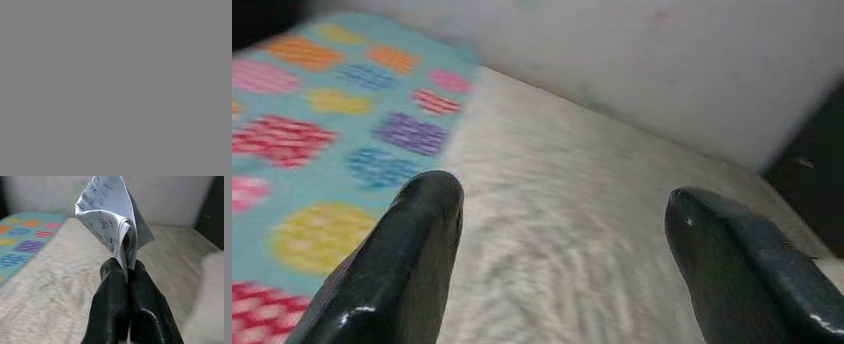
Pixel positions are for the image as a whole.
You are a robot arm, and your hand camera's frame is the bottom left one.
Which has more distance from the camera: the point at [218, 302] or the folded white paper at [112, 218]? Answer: point at [218, 302]
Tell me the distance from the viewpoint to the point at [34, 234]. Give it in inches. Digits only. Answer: 38.3
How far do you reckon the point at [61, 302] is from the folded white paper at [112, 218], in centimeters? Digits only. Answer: 52.2
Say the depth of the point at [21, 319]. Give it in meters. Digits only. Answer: 0.467
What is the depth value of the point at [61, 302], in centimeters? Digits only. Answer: 53.0
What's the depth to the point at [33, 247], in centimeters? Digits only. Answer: 83.8
